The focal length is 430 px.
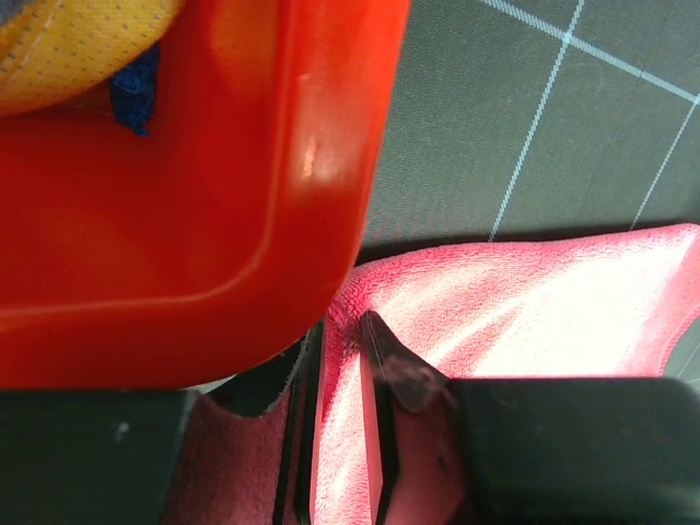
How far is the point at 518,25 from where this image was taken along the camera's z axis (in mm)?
145

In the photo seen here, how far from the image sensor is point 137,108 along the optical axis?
89 millimetres

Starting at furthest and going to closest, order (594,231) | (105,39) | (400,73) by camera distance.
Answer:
(594,231) → (400,73) → (105,39)

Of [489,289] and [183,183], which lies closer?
[183,183]

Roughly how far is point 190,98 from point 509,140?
0.129 metres

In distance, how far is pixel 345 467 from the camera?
188 mm

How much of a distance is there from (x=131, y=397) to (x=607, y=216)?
0.245m

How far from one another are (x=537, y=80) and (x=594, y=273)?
113mm

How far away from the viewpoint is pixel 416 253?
0.547ft

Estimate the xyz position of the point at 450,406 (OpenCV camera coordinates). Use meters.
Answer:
(0.009, 0.012, 0.037)

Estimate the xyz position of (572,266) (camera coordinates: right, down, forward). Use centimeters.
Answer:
(10.8, 0.1, 20.9)

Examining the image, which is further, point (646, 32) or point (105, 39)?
point (646, 32)

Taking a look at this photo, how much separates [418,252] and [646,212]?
0.161 meters

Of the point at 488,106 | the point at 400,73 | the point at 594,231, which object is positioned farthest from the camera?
the point at 594,231

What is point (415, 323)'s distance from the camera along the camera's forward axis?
7.01 inches

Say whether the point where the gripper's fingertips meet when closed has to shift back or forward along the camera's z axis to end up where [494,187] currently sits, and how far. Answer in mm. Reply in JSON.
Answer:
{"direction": "forward", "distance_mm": 25}

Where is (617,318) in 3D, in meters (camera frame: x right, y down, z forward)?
(0.163, 0.033, 0.260)

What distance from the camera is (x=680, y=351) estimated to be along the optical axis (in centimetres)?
37.0

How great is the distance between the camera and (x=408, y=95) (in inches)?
5.41

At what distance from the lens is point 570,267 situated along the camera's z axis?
20.8cm

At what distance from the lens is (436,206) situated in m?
0.164

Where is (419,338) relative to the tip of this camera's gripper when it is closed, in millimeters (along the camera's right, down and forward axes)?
(32, 13, 33)

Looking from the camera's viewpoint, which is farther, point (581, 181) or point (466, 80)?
point (581, 181)

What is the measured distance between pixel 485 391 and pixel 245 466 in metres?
0.031

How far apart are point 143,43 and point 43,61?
0.016 m

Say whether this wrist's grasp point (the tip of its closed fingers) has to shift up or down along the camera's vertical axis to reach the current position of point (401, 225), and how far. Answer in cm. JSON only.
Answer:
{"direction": "up", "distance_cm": 3.3}

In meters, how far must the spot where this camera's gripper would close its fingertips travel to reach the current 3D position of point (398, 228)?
0.040
